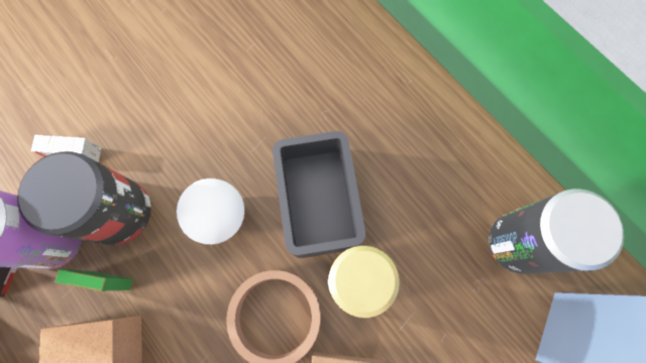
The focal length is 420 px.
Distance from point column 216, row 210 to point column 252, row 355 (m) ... 0.145
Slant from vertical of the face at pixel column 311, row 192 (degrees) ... 90
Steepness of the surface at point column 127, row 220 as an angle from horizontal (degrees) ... 90
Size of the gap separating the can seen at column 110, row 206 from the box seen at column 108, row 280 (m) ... 0.030
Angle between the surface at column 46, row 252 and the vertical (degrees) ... 0
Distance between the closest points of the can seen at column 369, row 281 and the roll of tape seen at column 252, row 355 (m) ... 0.016
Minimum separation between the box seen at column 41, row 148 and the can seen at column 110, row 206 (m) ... 0.027
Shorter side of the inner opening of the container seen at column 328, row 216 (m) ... 0.063
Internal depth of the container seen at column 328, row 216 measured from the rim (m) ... 0.046
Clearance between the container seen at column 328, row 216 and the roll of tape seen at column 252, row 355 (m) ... 0.018
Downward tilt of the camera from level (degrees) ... 76
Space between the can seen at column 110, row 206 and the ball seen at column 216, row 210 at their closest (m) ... 0.041
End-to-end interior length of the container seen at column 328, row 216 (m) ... 0.102
